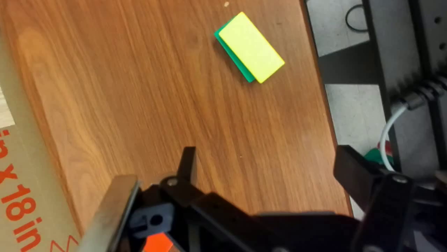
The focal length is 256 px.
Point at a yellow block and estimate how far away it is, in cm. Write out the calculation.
Position in the image: (252, 47)
Opposite edges: (230, 22), (272, 73)
Apparent span = sqrt((272 - 230)^2 + (73 - 22)^2) = 66 px
Real span: about 6.0 cm
Depth = focal length * real span / apparent span = 256 * 6.0 / 66 = 23.3 cm
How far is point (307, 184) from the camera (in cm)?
29.4
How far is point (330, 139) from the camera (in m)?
0.282
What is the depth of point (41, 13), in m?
0.294
